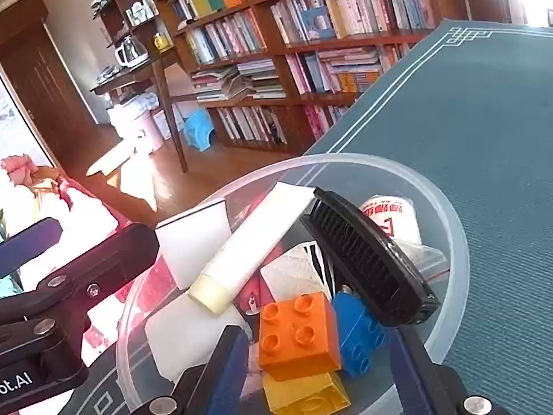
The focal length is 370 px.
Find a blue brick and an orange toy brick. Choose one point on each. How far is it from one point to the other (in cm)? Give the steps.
Blue brick: pixel (360, 333), depth ≈ 17.0 cm
Orange toy brick: pixel (300, 328), depth ≈ 15.5 cm
Offset in the image plane ≈ 2.8 cm
Depth offset = 17.0 − 15.5 = 1.5 cm
Straight-line distance = √(offset in the image plane² + depth offset²) = √(2.8² + 1.5²) = 3.2 cm
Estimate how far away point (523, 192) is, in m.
0.22
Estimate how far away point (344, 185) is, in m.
0.27
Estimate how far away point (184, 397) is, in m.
0.08
